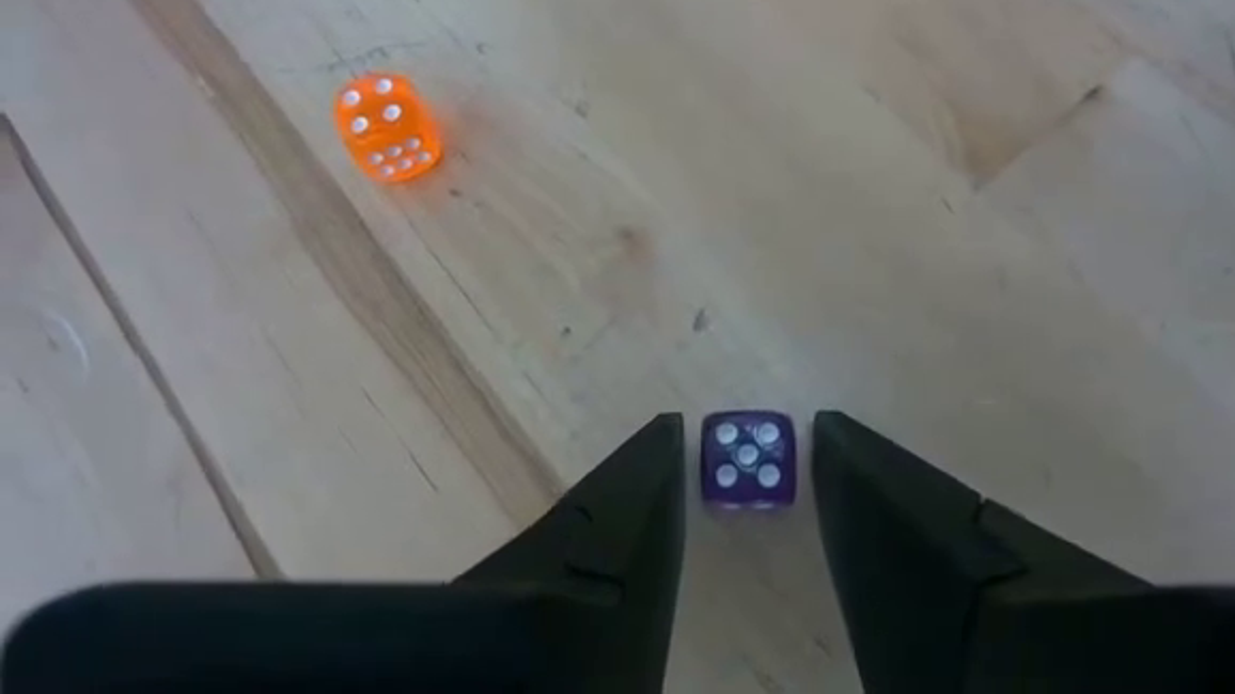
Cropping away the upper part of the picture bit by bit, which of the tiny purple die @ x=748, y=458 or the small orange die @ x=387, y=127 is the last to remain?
The tiny purple die.
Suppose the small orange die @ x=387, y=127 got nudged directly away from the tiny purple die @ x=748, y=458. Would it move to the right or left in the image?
Left.
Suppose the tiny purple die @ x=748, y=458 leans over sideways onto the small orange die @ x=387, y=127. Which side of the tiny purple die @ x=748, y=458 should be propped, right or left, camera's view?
Left.
